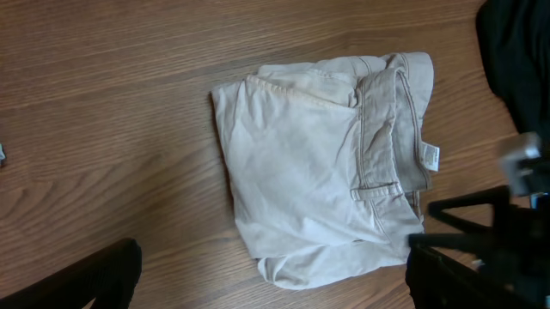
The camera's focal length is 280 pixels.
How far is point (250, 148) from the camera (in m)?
0.333
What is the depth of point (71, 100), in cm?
32.5
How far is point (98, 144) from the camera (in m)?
0.331
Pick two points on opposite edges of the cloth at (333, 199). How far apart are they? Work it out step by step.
True size ≈ 29.3 cm
Opposite edges: (320, 62), (342, 278)
Size in the image = sqrt((342 - 320)^2 + (278 - 62)^2) = 217 px
